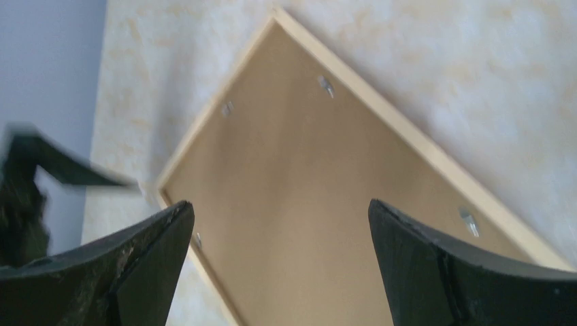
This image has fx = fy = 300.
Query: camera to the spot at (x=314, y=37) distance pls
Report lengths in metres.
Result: ~0.339 m.
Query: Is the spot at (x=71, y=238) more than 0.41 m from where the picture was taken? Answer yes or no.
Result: Yes.
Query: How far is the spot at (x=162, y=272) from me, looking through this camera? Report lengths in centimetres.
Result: ~11.1 cm.
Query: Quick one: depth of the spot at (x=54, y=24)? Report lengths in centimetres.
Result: ~55.2 cm.
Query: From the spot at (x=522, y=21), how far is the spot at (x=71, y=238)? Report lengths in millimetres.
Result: ~854 mm.
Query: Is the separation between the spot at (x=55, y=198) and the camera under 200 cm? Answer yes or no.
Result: Yes.
